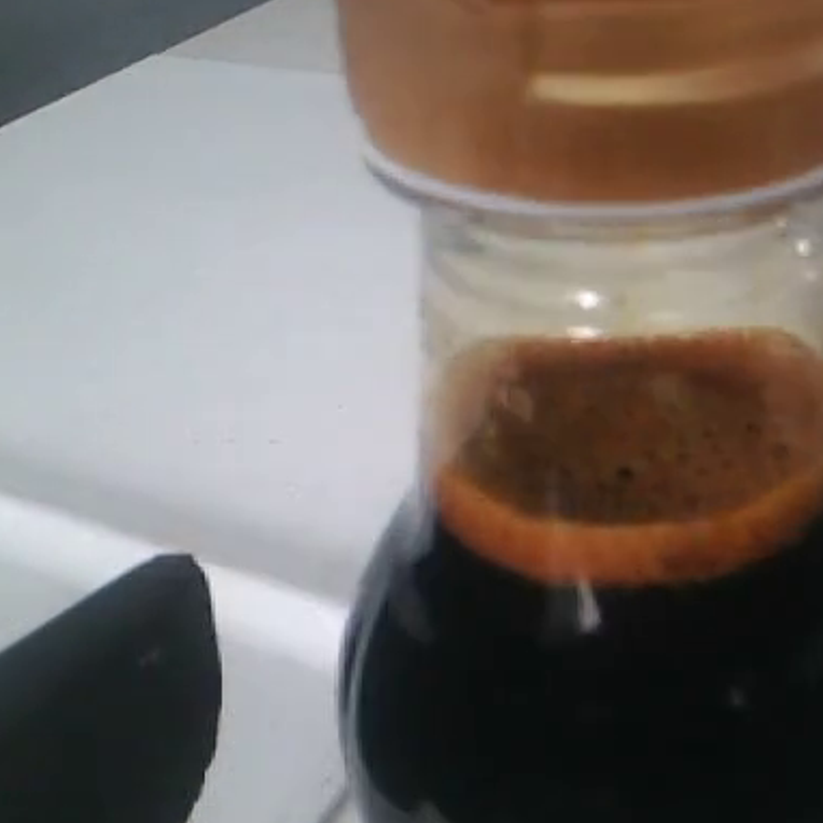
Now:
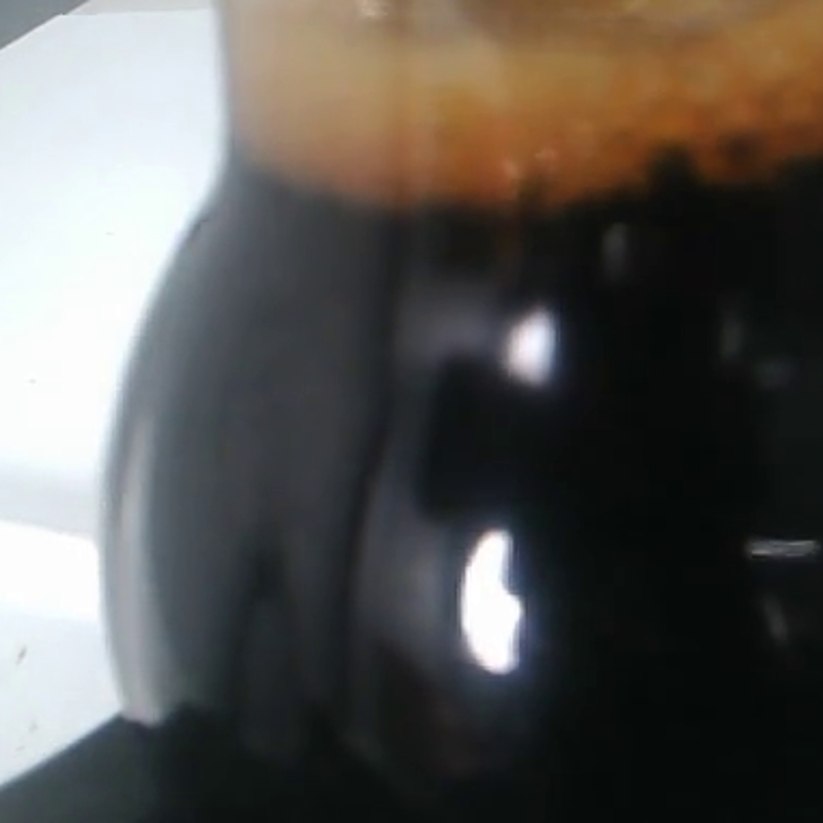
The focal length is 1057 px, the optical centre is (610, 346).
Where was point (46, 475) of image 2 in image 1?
[100, 478]
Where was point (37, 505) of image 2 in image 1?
[91, 503]
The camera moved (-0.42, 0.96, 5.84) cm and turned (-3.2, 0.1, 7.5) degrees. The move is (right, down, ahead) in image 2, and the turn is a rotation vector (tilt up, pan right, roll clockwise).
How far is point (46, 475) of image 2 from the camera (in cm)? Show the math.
Same point in image 1: (100, 478)
Lens distortion: small
Corrected for the turn = (100, 478) rotated by (3.2, -0.1, -7.5) degrees = (119, 484)
Disparity in x = 119 - 46 = 73 px
Pixels from centre = 119 - 610 = -491 px
Depth = (focal length × move right - pixels from centre × move ahead) / disparity = (1057 × (-0.42) - (-491) × 5.84) / 73 = (-443.94 - (-2867.44)) / 73 = 2423.5 / 73 = 33.2 cm
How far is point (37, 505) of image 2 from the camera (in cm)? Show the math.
Same point in image 1: (91, 503)
Lens distortion: small
Corrected for the turn = (91, 503) rotated by (3.2, -0.1, -7.5) degrees = (114, 509)
Disparity in x = 114 - 37 = 77 px
Pixels from centre = 114 - 610 = -496 px
Depth = (focal length × move right - pixels from centre × move ahead) / disparity = (1057 × (-0.42) - (-496) × 5.84) / 77 = (-443.94 - (-2896.64)) / 77 = 2452.7 / 77 = 31.9 cm
